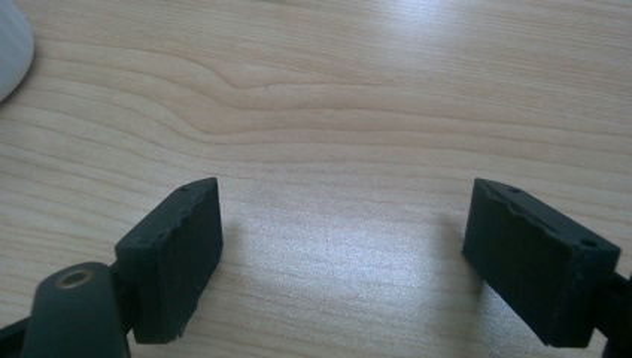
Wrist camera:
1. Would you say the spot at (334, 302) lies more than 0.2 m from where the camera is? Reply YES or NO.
NO.
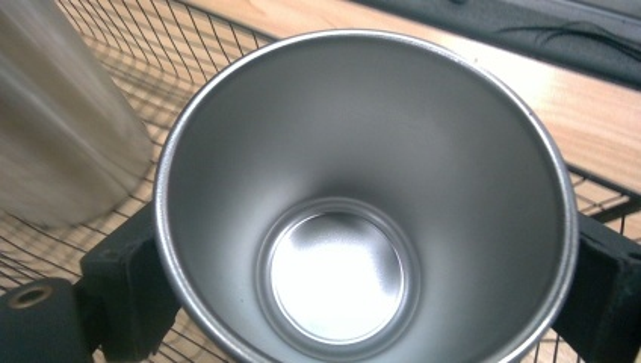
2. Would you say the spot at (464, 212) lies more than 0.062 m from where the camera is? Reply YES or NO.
YES.
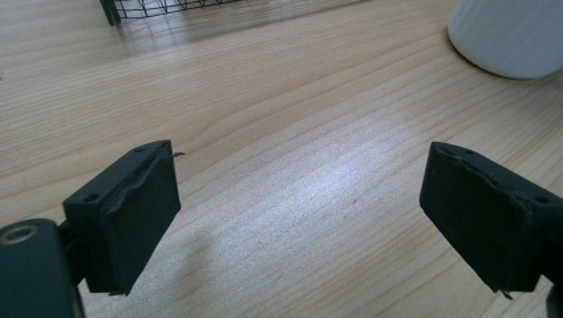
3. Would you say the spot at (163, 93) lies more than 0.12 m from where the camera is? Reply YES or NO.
YES.
